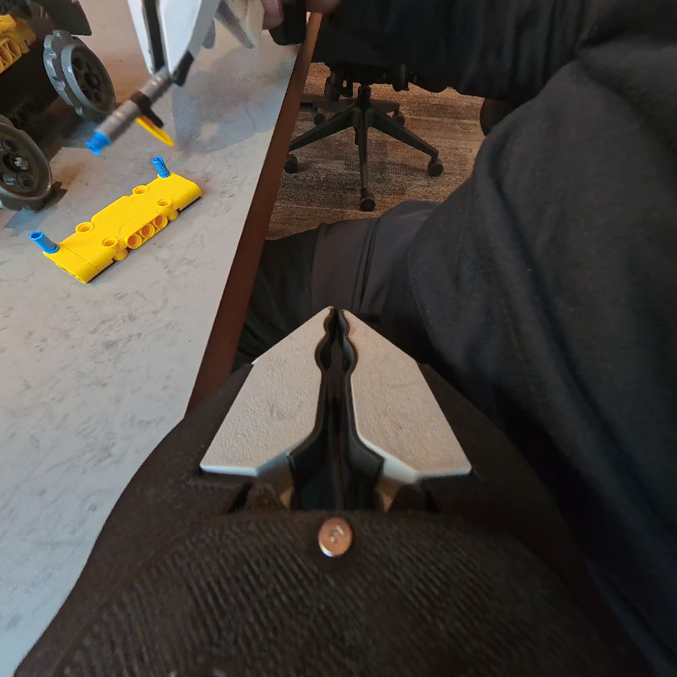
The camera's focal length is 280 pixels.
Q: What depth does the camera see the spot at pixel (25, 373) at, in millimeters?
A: approx. 107 mm
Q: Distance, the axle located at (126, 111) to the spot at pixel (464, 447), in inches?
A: approx. 7.8 in
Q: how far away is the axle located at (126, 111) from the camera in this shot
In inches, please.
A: approx. 5.3 in
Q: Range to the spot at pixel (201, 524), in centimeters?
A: approx. 5.5 cm
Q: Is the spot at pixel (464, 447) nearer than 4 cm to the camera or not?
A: no
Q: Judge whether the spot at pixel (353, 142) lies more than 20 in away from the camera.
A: yes
